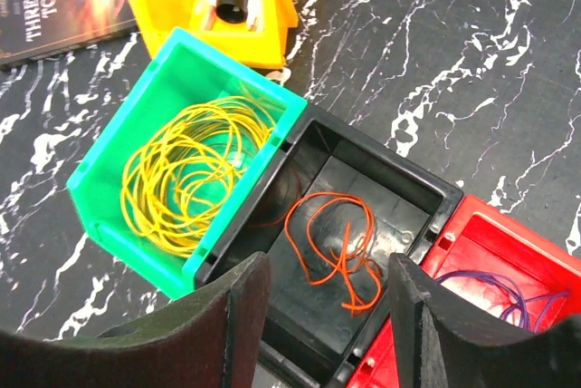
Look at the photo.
Give me the side offset to the red bin at pixel (507, 237), measured from the fingertips. -> Right: 10.9 cm.
Estimate the left/right move needed to align the gripper with the green bin at pixel (99, 167). -> Left: 17.3 cm.
How much does the wrist need to advance for the fingertips to be even with the red bin at pixel (507, 237)? -> ~6.3 cm.
For alignment with the black bin at pixel (414, 189), is a left correction of the hand required? Answer yes or no. -> No.
